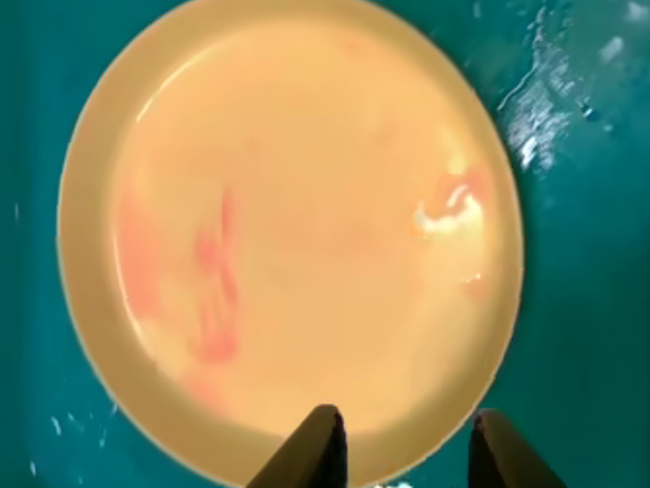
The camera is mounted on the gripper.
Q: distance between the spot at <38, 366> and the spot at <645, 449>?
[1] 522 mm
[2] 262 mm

[2] 262 mm

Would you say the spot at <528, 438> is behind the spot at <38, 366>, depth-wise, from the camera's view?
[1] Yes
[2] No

[2] No

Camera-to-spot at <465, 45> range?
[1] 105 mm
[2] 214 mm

[2] 214 mm

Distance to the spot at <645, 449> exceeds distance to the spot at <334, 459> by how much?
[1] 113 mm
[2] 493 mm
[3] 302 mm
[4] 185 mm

[1] 113 mm

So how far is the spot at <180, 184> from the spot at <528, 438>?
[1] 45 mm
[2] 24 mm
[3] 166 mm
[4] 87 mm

[3] 166 mm

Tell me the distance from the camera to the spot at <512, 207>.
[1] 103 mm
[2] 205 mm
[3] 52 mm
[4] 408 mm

[2] 205 mm

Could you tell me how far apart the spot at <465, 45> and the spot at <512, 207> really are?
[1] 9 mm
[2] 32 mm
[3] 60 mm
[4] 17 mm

[3] 60 mm

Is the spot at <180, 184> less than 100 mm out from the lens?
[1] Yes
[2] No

[2] No

